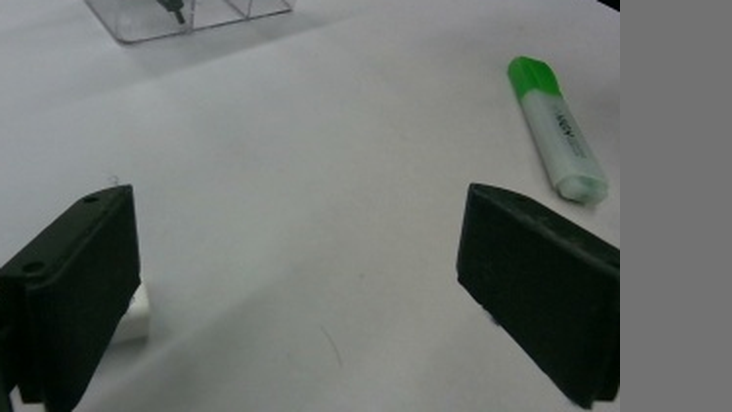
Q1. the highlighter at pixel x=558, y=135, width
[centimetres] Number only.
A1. 2.7

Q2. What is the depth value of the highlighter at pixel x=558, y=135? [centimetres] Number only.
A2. 23.4

